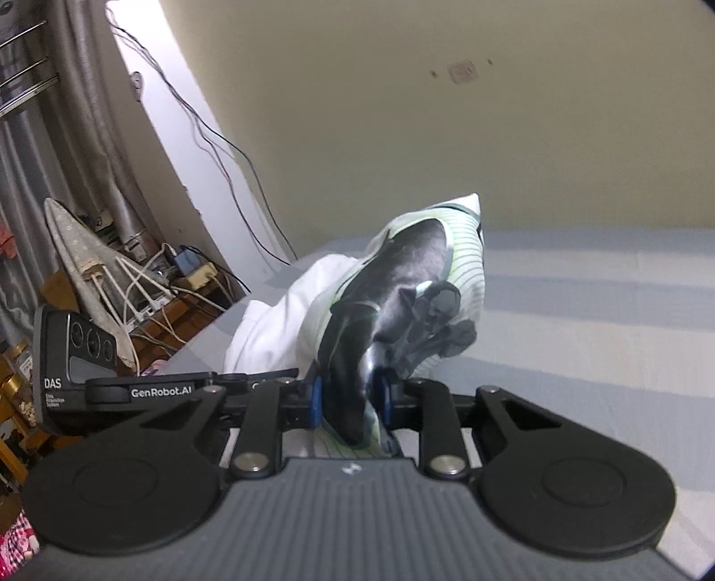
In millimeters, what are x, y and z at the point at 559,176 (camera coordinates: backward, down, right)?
(-254, -110, 180)

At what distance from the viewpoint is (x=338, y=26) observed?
11.04 inches

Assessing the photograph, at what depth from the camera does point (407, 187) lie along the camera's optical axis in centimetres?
39.8

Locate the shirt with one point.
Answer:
[464, 250]

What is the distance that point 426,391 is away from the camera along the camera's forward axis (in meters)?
0.093

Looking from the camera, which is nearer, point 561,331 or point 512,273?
point 561,331

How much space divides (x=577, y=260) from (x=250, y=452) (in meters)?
0.300

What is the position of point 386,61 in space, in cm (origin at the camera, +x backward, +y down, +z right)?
(-29.0, -25.0, 2.3)

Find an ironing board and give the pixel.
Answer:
[79, 250]

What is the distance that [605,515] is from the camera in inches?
1.42

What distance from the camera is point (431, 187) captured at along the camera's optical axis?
372 mm

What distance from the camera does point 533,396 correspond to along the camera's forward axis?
0.573 ft

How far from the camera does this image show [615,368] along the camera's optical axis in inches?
6.13

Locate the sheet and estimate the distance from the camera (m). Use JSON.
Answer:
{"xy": [581, 305], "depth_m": 0.214}

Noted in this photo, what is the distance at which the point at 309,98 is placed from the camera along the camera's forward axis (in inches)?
15.00

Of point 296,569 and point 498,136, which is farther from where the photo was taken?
point 498,136

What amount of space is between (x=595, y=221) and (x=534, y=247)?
0.074 m

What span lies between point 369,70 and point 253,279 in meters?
0.403

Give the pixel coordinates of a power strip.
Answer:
[155, 305]

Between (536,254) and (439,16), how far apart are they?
0.829 ft

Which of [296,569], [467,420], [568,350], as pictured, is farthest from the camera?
[568,350]
